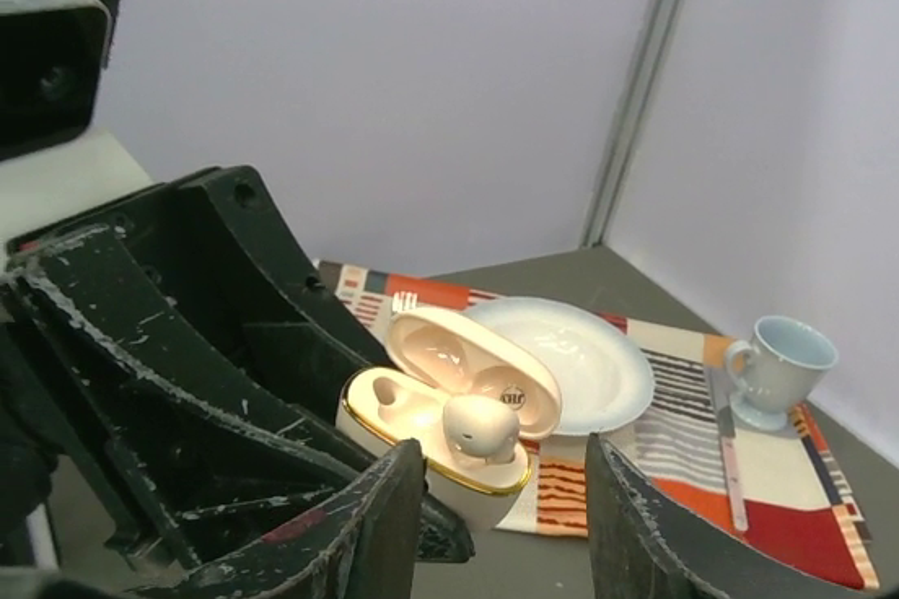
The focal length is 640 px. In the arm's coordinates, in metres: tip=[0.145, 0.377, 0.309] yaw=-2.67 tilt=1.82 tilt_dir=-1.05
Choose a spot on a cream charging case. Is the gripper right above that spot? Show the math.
Cream charging case: pixel (447, 354)
Where the gripper would land: (493, 491)
Gap right in the image ≈ -0.016 m
Gap up in the image ≈ 0.034 m
Image right, in the arm's axes = (cos(yaw), sin(yaw)) = (cos(-2.67), sin(-2.67)) = (-0.891, -0.454)
Image up, in the arm's axes = (-sin(yaw), cos(yaw)) = (0.454, -0.891)
Move = gap right × image right + gap up × image up = -0.016 × (-0.891, -0.454) + 0.034 × (0.454, -0.891) = (0.030, -0.023) m
Goal = tip + move = (0.145, 0.377) + (0.030, -0.023) = (0.175, 0.354) m
Distance to move = √(0.030² + (-0.023)²) = 0.038 m
Lined up (within 0.02 m)? 0.038 ≥ 0.02, so no
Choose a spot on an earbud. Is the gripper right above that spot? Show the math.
Earbud: pixel (479, 425)
Where the gripper would land: (493, 491)
Gap right in the image ≈ -0.006 m
Gap up in the image ≈ 0.006 m
Image right, in the arm's axes = (cos(yaw), sin(yaw)) = (cos(-2.67), sin(-2.67)) = (-0.891, -0.454)
Image up, in the arm's axes = (-sin(yaw), cos(yaw)) = (0.454, -0.891)
Move = gap right × image right + gap up × image up = -0.006 × (-0.891, -0.454) + 0.006 × (0.454, -0.891) = (0.008, -0.003) m
Goal = tip + move = (0.145, 0.377) + (0.008, -0.003) = (0.153, 0.374) m
Distance to move = √(0.008² + (-0.003)²) = 0.009 m
Lined up (within 0.02 m)? 0.009 < 0.02, so yes
